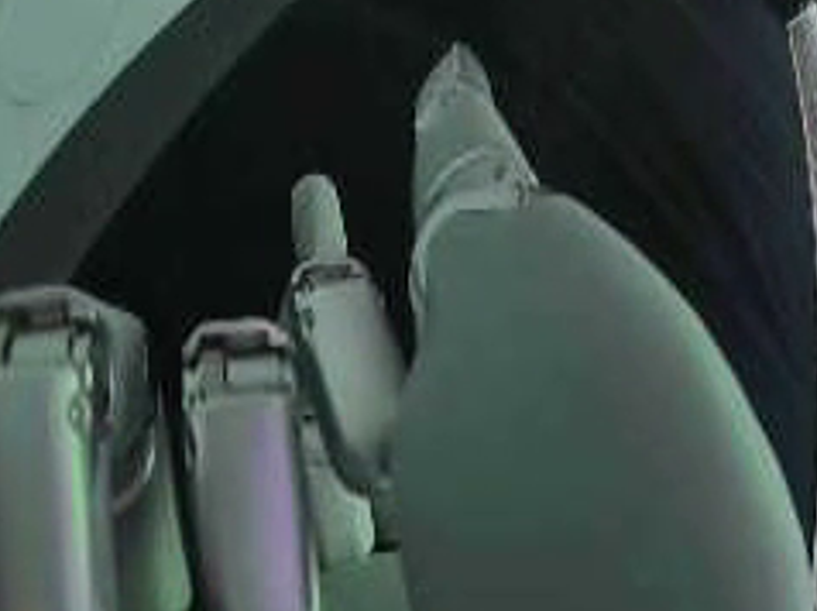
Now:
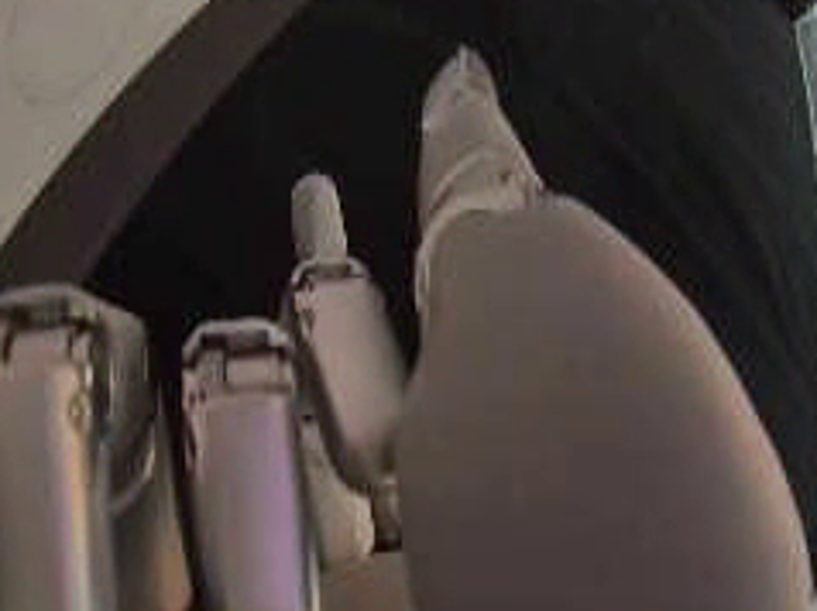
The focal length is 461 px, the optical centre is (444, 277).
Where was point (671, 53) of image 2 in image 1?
[662, 55]
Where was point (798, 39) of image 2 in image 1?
[790, 41]
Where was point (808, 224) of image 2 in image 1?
[801, 232]
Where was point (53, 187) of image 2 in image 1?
[35, 186]
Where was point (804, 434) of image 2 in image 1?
[801, 438]
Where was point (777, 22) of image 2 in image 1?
[770, 24]
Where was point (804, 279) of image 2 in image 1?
[797, 286]
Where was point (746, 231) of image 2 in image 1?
[738, 233]
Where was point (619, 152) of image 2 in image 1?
[610, 154]
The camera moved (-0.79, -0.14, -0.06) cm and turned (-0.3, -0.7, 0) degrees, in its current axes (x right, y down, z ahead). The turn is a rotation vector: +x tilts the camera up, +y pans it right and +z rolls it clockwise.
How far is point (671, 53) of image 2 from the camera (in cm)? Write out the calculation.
In image 1: (662, 55)
Lens distortion: too large to triangulate
Depth: about 116.3 cm
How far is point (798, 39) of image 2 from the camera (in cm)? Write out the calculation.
In image 1: (790, 41)
Lens distortion: too large to triangulate
Depth: about 196.2 cm
